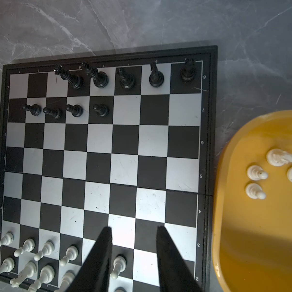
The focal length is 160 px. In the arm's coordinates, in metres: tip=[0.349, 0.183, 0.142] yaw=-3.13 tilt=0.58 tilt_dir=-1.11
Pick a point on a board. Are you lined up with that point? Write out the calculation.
Board: at (105, 156)
Where the gripper would land: (156, 190)
Error right in the image ≈ -0.066 m
Error up in the image ≈ 0.038 m
Image right, in the arm's axes = (cos(yaw), sin(yaw)) = (cos(-3.13), sin(-3.13)) = (-1.000, -0.012)
Image up, in the arm's axes = (-sin(yaw), cos(yaw)) = (0.012, -1.000)
Move = error right * image right + error up * image up = -0.066 * (-1.000, -0.012) + 0.038 * (0.012, -1.000) = (0.066, -0.037) m
New position = tip + move = (0.349, 0.183) + (0.066, -0.037) = (0.415, 0.146) m
Length of the move = sqrt(0.066^2 + (-0.037)^2) = 0.076 m
Lined up (within 0.02 m)? 0.076 >= 0.02, so no
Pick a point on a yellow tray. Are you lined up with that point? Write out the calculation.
Yellow tray: at (284, 227)
Where the gripper would land: (156, 190)
Error right in the image ≈ 0.138 m
Error up in the image ≈ -0.035 m
Image right, in the arm's axes = (cos(yaw), sin(yaw)) = (cos(-3.13), sin(-3.13)) = (-1.000, -0.012)
Image up, in the arm's axes = (-sin(yaw), cos(yaw)) = (0.012, -1.000)
Move = error right * image right + error up * image up = 0.138 * (-1.000, -0.012) + (-0.035) * (0.012, -1.000) = (-0.138, 0.033) m
New position = tip + move = (0.349, 0.183) + (-0.138, 0.033) = (0.211, 0.216) m
Length of the move = sqrt((-0.138)^2 + 0.033^2) = 0.142 m
Lined up (within 0.02 m)? 0.142 >= 0.02, so no
